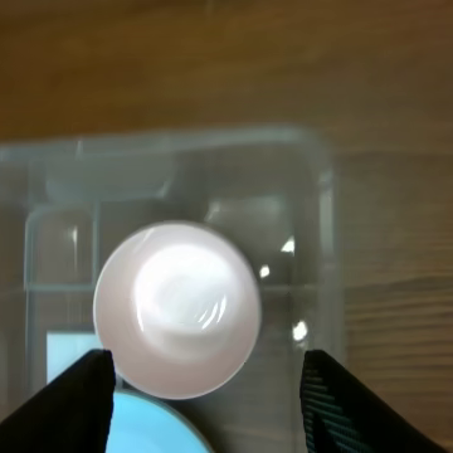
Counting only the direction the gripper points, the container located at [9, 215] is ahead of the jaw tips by 0.26 m.
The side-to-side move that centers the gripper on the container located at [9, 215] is 0.17 m left.
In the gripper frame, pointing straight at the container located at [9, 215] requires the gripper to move down.
